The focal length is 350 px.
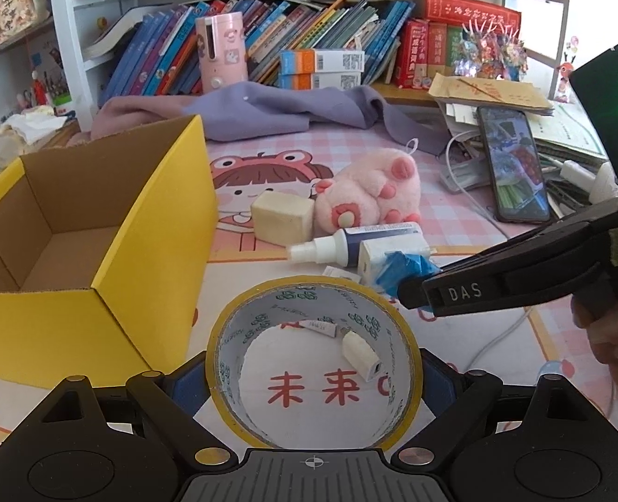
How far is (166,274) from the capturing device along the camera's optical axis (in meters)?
0.212

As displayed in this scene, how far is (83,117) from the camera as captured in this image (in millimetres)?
560

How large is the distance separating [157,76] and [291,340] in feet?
2.042

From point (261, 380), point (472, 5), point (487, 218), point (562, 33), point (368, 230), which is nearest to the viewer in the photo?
point (261, 380)

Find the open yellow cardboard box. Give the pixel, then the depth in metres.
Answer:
[77, 248], 0.333 metres

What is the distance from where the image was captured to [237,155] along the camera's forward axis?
0.476 metres

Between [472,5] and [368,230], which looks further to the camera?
[472,5]

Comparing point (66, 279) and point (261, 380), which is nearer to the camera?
point (261, 380)

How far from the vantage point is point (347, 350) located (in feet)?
0.738

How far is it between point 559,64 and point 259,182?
591 mm

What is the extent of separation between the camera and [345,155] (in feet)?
1.530

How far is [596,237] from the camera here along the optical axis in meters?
0.088

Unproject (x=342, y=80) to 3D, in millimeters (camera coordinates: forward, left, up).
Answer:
(560, -57, 302)

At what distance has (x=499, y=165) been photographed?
0.362 meters

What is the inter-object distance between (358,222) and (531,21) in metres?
0.700

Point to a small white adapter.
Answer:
[361, 352]

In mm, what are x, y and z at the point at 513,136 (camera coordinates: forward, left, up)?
(368, -257, 150)

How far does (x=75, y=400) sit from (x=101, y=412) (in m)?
0.017

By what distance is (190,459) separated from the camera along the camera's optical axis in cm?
5.6
